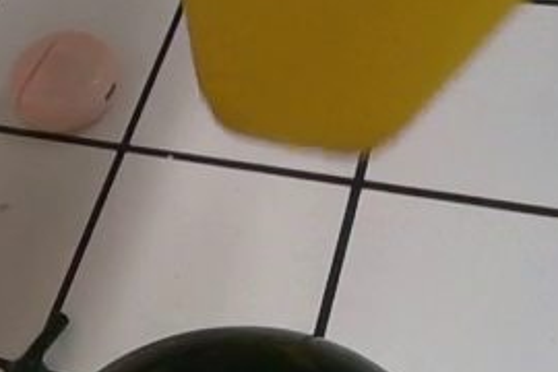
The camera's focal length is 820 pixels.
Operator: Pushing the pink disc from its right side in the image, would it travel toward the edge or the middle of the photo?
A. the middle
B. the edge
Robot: B.
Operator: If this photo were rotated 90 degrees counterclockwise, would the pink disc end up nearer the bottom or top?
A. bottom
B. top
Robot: A.
